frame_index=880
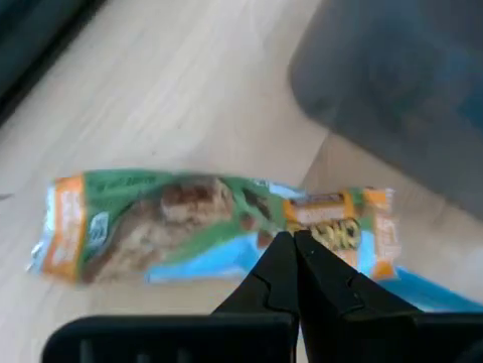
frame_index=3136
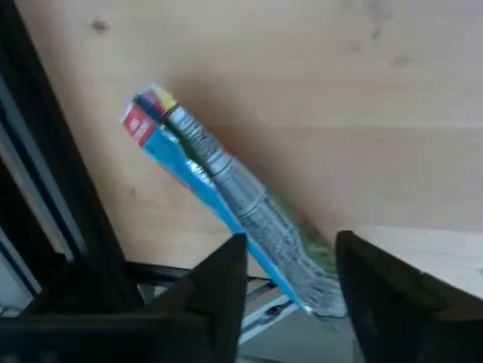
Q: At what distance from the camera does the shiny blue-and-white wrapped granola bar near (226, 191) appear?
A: about 13.4 cm
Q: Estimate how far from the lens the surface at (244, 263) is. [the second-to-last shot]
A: about 12.5 cm
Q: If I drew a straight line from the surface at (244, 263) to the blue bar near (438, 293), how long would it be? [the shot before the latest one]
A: about 10.2 cm
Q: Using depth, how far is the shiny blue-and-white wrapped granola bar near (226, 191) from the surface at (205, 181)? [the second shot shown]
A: about 1.0 cm
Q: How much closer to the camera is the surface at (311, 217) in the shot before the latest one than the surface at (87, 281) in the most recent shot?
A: 6.8 cm
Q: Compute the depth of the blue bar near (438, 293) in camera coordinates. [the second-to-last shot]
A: about 15.3 cm
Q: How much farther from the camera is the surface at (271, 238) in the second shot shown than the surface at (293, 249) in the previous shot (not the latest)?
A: 5.3 cm
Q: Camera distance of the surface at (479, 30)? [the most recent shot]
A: about 9.3 cm
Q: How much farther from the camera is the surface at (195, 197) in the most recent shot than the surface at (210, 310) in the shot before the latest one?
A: 3.8 cm
